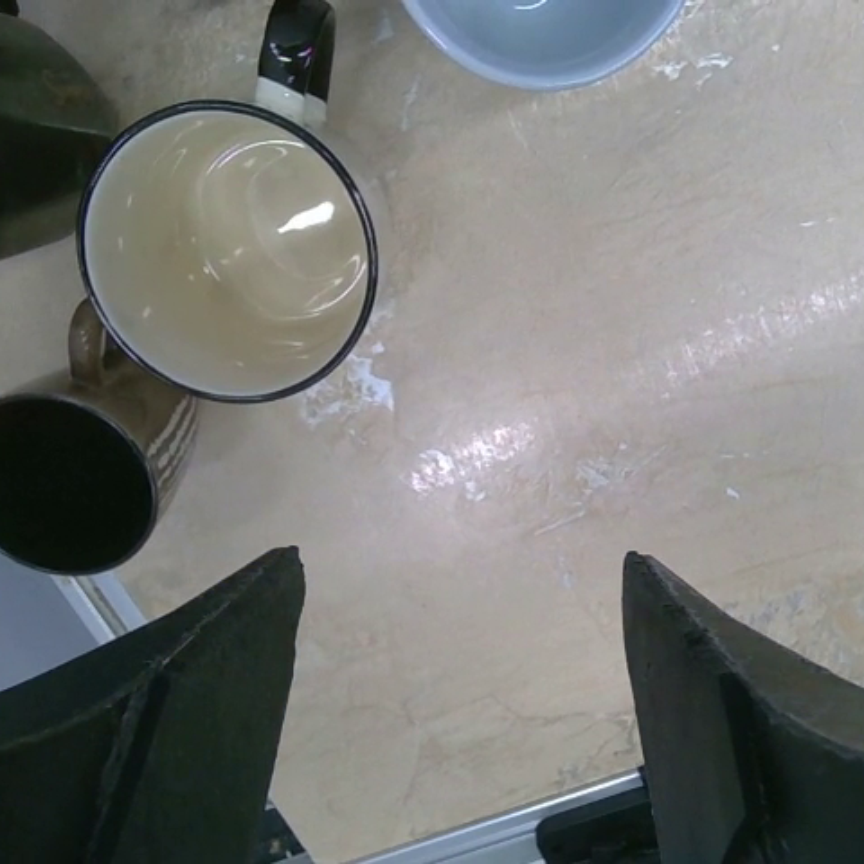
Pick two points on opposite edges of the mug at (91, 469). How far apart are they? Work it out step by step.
Real size: about 6.1 cm
Edges: (13, 393), (151, 529)
Apparent size = sqrt((151 - 13)^2 + (529 - 393)^2) = 194 px
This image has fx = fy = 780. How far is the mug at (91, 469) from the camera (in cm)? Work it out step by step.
Depth = focal length * real size / apparent size = 780 * 6.1 / 194 = 24.5 cm
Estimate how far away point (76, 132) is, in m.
0.24
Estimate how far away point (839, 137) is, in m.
0.31
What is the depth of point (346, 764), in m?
0.41
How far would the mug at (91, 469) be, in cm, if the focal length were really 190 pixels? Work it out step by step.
Depth = focal length * real size / apparent size = 190 * 6.1 / 194 = 6.0 cm
